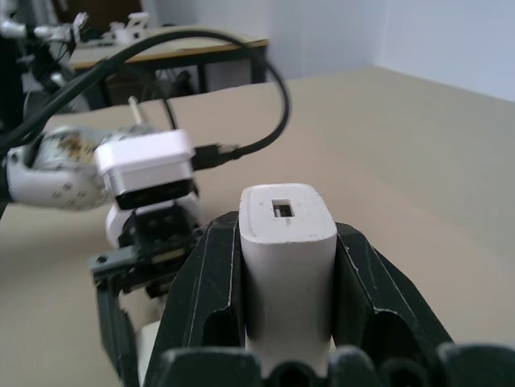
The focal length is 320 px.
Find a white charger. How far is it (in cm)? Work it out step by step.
Location: (286, 223)
Opposite edges: (246, 280), (331, 279)
Apparent size = sqrt((331 - 246)^2 + (280 - 279)^2) = 85 px
Actual size ≈ 1.9 cm
Distance = focal length * actual size / apparent size = 320 * 1.9 / 85 = 7.2 cm
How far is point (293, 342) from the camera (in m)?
0.08
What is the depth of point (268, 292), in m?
0.07
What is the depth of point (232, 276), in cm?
6.4
